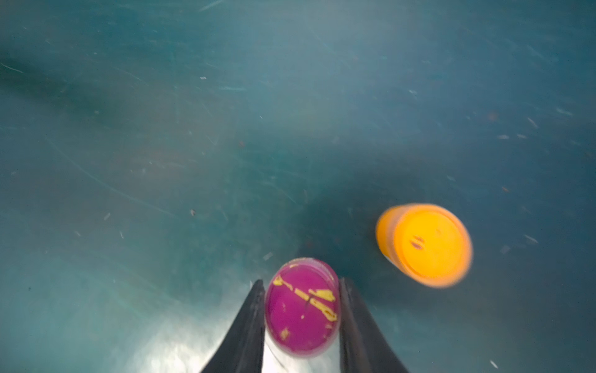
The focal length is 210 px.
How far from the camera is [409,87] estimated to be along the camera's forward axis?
0.145m

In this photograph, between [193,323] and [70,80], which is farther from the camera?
[70,80]

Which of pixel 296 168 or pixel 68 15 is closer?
pixel 296 168

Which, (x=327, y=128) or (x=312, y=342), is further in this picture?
(x=327, y=128)

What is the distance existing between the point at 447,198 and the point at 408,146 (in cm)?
3.8

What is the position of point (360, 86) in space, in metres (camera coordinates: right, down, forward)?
(0.044, -0.058, 0.148)

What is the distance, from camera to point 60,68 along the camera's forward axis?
17.6 centimetres

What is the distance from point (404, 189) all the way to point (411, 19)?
119 mm

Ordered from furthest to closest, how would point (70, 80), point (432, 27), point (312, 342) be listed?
1. point (70, 80)
2. point (432, 27)
3. point (312, 342)

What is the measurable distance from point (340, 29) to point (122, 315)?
239 millimetres

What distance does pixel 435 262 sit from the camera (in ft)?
0.302

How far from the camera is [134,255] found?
14.2 cm

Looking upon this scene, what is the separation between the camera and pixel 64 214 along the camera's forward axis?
0.498ft

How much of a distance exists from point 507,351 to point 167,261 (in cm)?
20.5

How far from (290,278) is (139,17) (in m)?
0.232

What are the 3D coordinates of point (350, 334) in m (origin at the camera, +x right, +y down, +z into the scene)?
(0.018, 0.053, 0.074)

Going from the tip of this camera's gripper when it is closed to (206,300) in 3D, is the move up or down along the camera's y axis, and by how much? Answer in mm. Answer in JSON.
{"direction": "down", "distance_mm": 24}

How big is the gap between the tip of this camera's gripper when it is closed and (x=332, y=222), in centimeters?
4.9

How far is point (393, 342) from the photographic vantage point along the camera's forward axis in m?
0.119

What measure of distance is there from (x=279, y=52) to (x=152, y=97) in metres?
0.104

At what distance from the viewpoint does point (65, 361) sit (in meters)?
0.134

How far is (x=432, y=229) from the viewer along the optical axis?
0.095 m

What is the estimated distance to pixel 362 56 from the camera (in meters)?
0.153

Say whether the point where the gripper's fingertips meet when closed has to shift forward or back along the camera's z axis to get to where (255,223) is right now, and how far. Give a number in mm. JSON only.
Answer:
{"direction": "forward", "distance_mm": 43}

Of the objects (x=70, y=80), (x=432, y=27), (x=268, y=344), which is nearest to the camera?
(x=268, y=344)

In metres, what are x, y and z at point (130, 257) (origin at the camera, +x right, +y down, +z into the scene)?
(-0.114, 0.053, 0.142)

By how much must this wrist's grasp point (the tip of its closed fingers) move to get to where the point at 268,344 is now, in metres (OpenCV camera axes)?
(-0.018, 0.043, 0.028)
